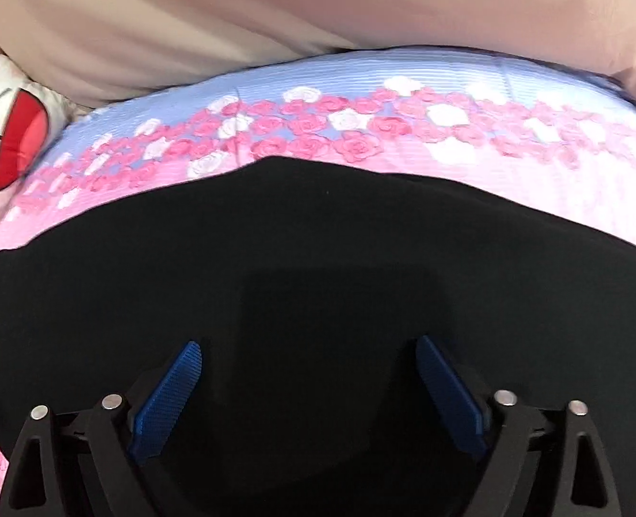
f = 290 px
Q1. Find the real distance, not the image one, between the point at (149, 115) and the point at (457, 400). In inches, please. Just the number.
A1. 16.3

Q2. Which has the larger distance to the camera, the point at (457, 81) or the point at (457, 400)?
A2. point at (457, 81)

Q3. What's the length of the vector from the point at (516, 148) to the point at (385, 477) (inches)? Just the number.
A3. 9.3

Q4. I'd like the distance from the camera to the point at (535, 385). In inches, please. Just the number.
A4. 3.5

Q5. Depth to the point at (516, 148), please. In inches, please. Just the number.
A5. 7.3

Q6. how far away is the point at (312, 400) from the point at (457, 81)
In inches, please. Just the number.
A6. 12.4

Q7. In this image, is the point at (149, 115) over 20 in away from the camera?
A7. no

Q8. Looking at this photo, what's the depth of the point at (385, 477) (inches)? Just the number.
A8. 3.2

